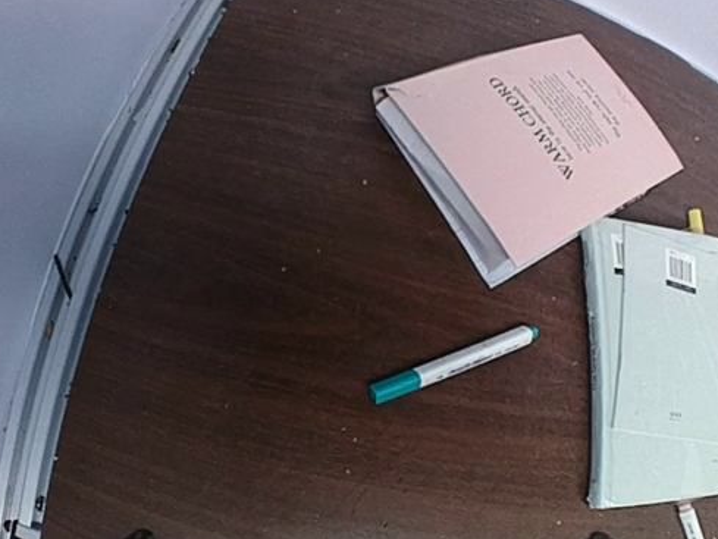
### From where this photo was taken, how far away is pixel <605, 225>?
Approximately 0.347 m.

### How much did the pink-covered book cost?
Can't tell from the photo

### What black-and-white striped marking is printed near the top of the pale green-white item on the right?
A barcode

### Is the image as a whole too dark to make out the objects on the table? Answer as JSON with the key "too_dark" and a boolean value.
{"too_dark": false}

